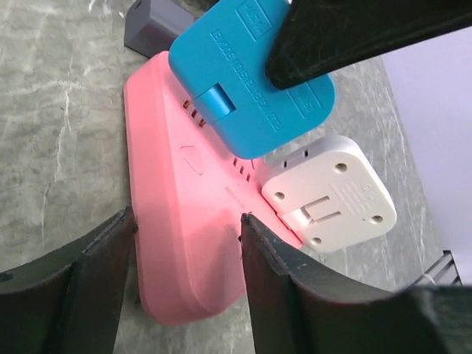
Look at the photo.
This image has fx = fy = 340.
the white adapter at (326, 191) compared to the pink power strip, nearer: the pink power strip
the white adapter at (326, 191) real width: 5.7 centimetres
camera-to-small grey block distance: 18.3 centimetres
